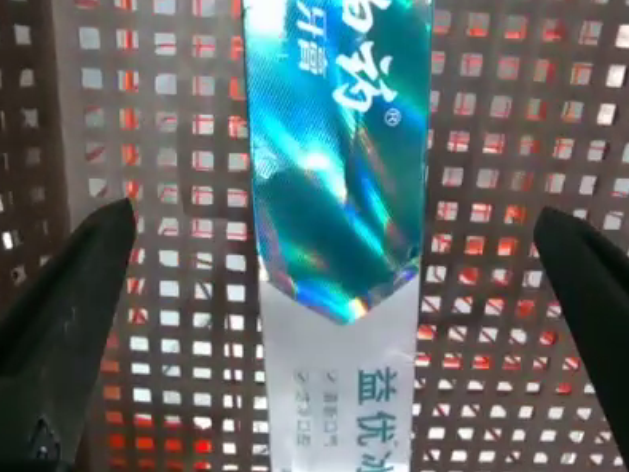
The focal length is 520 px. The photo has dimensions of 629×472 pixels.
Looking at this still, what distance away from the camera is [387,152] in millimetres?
110

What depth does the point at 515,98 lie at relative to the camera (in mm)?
157

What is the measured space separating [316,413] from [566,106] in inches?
4.56

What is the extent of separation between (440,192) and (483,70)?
0.124 feet

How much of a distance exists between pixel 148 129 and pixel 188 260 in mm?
44

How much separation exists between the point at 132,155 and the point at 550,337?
157 mm

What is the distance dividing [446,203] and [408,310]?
58mm

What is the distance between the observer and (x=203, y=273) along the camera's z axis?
17.5 cm

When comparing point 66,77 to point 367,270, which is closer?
point 367,270

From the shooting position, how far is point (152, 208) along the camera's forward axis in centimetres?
16.7

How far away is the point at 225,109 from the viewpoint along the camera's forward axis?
157 mm

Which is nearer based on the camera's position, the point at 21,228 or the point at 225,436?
the point at 21,228

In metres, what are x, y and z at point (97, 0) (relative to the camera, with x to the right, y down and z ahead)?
(-0.061, -0.067, 0.146)

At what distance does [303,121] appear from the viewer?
0.356 feet

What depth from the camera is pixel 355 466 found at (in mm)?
136

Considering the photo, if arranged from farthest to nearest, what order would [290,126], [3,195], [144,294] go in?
[144,294]
[3,195]
[290,126]

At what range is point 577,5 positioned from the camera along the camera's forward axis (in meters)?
0.15

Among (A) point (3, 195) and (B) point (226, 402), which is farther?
(B) point (226, 402)

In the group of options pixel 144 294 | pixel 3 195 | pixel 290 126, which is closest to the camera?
pixel 290 126

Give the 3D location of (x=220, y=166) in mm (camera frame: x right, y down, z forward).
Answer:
(-30, -22, 163)

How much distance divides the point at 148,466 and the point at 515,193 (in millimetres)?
170

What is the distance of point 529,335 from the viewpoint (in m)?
0.19

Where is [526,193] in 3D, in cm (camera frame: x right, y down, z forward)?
(6.7, -1.3, 16.8)
